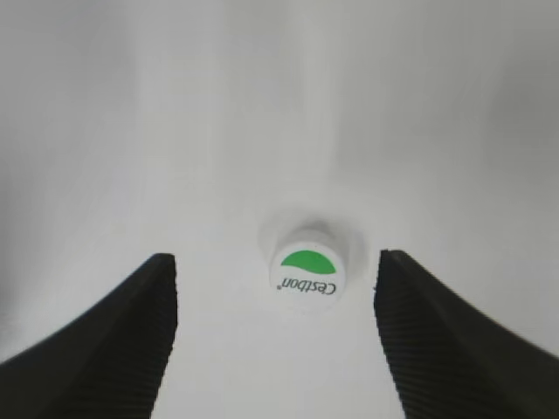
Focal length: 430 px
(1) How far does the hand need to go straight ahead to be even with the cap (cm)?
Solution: 3.7
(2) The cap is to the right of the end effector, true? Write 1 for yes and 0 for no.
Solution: 1
